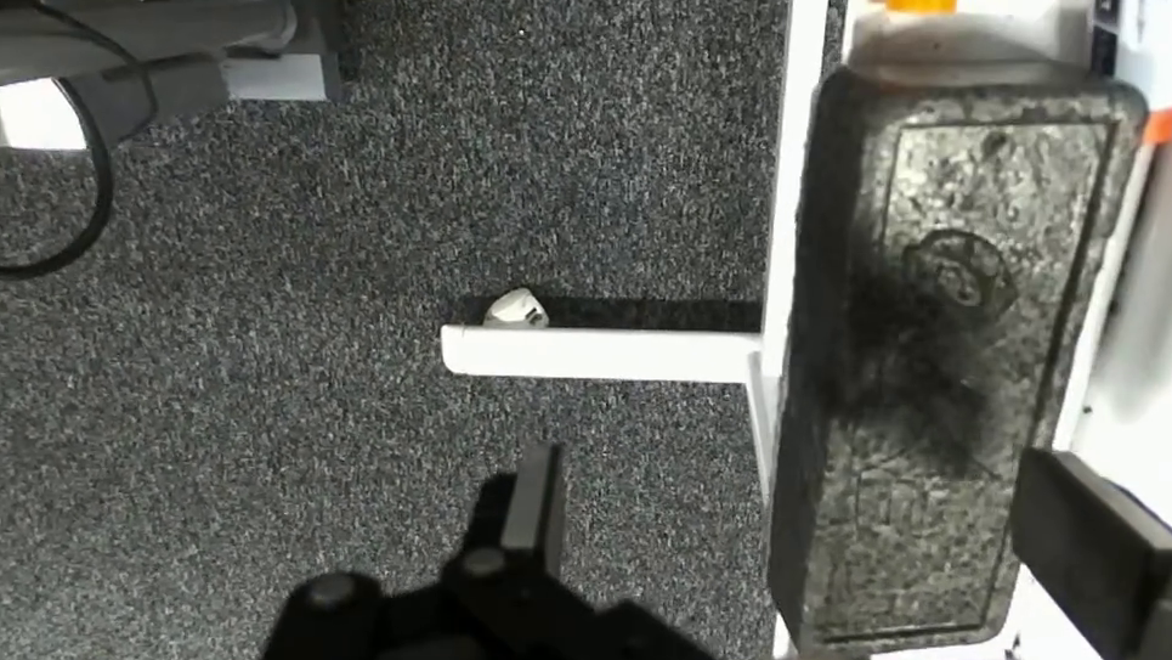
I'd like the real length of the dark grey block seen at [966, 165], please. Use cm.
12.5
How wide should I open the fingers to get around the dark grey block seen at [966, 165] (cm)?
5.3
